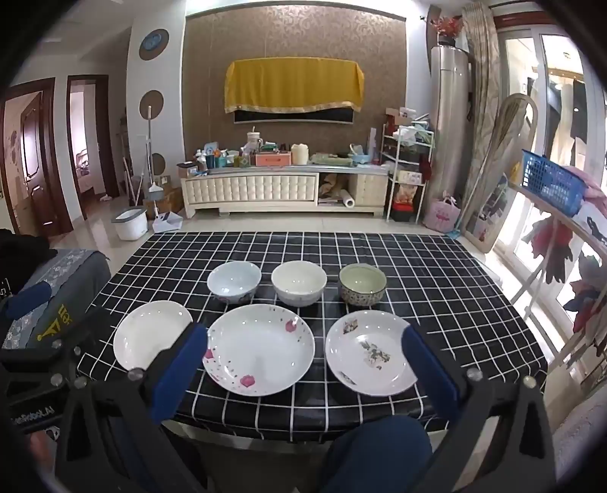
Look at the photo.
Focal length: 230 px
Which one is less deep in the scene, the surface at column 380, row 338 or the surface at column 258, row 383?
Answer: the surface at column 258, row 383
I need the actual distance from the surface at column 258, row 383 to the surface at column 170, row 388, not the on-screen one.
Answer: ~28.9 centimeters
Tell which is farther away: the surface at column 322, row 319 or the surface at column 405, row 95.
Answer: the surface at column 405, row 95
